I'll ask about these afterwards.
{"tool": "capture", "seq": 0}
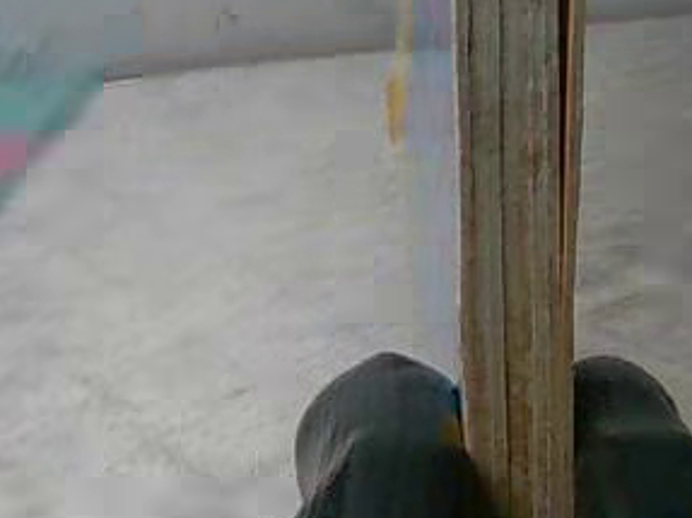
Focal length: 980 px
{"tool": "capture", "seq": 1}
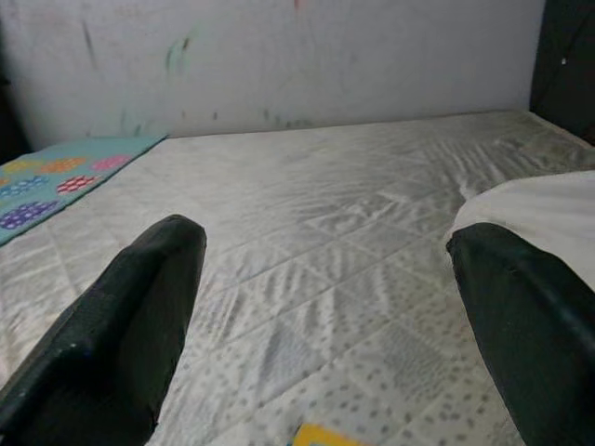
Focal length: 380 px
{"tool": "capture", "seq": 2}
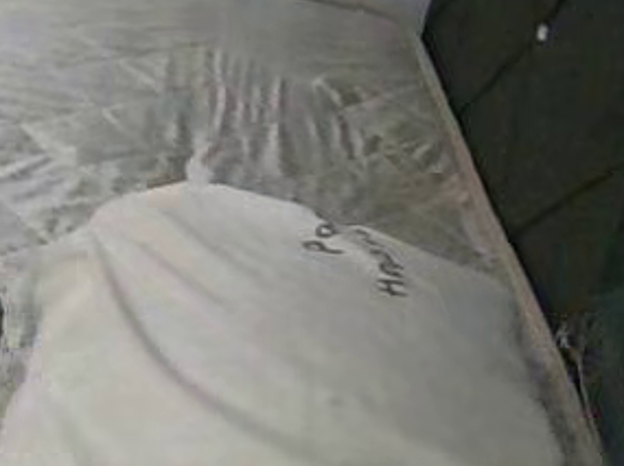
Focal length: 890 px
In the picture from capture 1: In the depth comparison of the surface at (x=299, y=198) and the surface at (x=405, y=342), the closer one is the surface at (x=405, y=342).
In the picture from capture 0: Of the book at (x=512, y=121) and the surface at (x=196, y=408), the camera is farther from the surface at (x=196, y=408).
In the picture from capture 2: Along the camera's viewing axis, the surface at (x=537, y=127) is 37.1 inches out.
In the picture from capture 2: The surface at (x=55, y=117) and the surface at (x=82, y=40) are 8.1 inches apart.
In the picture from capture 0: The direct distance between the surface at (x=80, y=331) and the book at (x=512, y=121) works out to 34.0 inches.
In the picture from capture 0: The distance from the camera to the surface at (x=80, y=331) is 35.3 inches.
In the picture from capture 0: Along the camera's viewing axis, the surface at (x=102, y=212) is 43.2 inches out.
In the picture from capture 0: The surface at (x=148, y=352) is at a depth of 33.3 inches.
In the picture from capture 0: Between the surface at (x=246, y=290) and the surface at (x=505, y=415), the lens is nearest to the surface at (x=505, y=415).
